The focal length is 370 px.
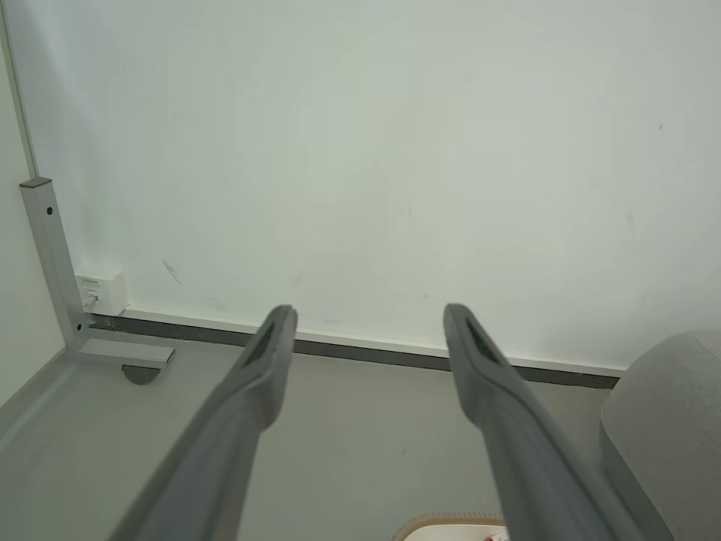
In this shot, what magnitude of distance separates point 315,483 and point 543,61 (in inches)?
30.59

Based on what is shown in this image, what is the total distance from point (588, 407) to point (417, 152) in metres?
0.702

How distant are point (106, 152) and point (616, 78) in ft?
2.910

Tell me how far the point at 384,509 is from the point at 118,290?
0.666m

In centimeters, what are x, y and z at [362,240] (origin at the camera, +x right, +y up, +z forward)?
(0.4, 5.9, 72.7)

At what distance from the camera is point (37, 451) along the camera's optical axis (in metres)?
0.551

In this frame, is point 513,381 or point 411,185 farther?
point 411,185

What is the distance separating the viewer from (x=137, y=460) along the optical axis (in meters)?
0.569

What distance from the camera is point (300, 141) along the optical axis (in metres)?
0.648

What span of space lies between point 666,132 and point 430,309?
53.3 centimetres

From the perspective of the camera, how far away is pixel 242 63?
595 mm

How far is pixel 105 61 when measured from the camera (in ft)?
1.944

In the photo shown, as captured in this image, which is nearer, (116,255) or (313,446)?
(313,446)

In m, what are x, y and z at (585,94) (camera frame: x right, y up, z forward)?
(0.375, 0.294, 0.609)

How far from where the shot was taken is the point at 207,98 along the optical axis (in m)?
0.617

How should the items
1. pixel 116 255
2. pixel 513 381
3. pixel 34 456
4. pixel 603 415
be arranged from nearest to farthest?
pixel 513 381 → pixel 34 456 → pixel 603 415 → pixel 116 255

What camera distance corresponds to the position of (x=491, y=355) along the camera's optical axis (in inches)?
3.39

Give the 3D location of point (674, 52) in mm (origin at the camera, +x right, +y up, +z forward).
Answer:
(507, 354, 576)

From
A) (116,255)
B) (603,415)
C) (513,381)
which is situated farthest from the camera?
(116,255)

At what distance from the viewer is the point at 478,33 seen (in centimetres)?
57.4

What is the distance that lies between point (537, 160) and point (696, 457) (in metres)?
0.508

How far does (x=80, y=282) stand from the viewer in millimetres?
719

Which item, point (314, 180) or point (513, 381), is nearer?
point (513, 381)
